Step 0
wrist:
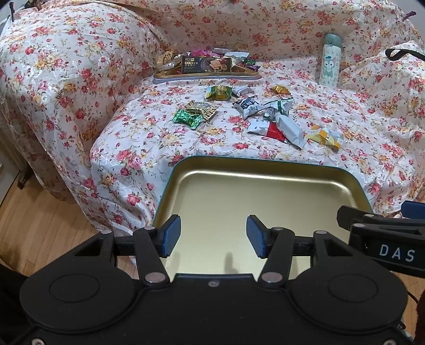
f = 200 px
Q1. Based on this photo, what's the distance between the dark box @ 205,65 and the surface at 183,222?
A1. 44 centimetres

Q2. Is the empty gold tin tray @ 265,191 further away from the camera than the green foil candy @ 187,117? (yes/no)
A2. no

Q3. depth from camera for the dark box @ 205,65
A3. 50 centimetres

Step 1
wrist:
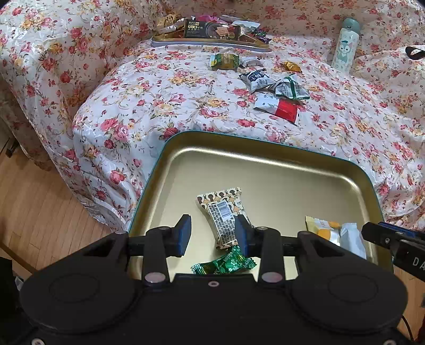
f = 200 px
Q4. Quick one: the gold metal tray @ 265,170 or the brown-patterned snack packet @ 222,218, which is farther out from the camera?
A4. the gold metal tray

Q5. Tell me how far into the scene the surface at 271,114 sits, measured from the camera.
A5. 31 centimetres

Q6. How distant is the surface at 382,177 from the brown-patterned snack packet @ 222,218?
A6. 30 centimetres

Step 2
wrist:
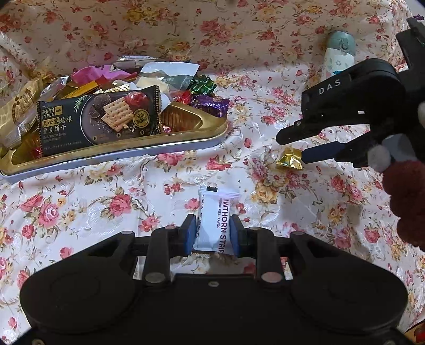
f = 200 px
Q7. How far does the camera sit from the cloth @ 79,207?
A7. 16 centimetres

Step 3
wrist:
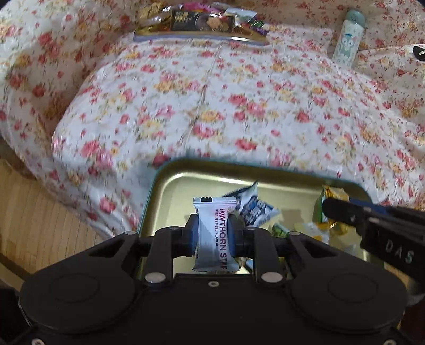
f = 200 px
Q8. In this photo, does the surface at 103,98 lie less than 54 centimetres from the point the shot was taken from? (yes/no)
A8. yes

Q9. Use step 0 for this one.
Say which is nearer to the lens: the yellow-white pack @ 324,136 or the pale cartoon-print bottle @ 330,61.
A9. the yellow-white pack

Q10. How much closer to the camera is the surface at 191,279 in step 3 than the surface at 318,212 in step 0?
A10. 22 centimetres

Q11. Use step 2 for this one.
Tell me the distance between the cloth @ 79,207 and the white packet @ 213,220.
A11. 13 centimetres

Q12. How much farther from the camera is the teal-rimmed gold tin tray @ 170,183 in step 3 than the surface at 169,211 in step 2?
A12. 7 centimetres

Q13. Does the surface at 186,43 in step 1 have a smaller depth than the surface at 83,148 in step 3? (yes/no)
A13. no

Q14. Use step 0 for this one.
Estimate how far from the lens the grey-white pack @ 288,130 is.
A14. 34 centimetres

